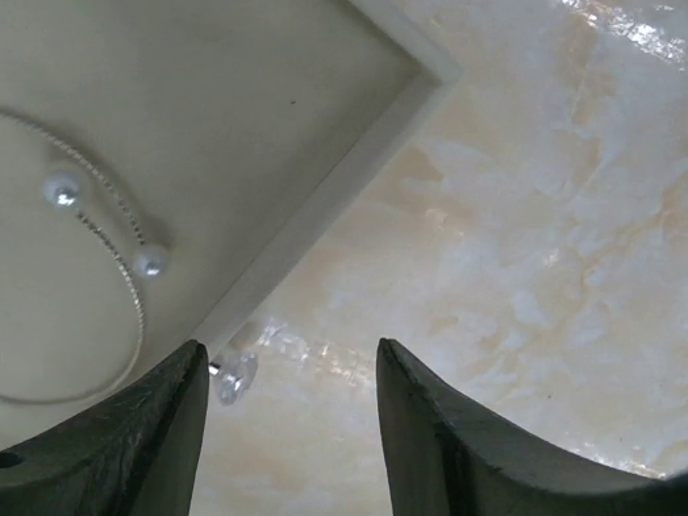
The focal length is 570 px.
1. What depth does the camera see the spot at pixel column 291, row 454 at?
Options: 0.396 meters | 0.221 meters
0.221 meters
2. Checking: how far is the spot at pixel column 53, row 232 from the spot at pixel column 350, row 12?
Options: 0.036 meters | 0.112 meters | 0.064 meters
0.112 meters
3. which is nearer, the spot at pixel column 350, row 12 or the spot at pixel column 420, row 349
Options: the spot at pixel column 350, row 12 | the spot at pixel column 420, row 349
the spot at pixel column 350, row 12
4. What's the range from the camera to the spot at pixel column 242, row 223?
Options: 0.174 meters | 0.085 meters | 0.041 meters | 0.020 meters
0.174 meters
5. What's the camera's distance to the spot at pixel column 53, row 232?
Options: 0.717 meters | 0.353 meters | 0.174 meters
0.174 meters
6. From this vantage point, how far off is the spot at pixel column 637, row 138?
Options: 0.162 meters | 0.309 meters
0.162 meters
